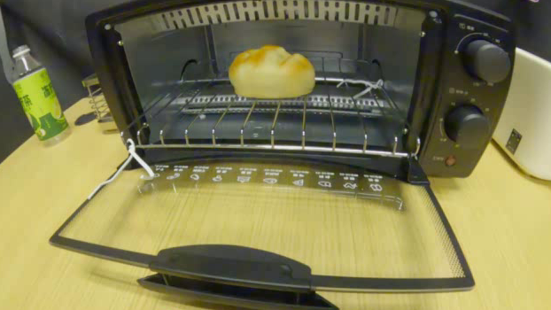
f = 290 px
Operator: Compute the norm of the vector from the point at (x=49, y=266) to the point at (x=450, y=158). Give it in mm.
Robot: 352 mm
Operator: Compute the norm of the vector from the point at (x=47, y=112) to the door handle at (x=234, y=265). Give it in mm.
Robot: 424 mm
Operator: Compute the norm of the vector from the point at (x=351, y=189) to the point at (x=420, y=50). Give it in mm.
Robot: 145 mm
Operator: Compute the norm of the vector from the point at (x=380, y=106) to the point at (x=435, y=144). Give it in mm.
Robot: 96 mm
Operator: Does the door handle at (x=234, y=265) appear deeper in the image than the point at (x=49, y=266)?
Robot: no
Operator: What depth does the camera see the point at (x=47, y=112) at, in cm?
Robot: 34.7 cm
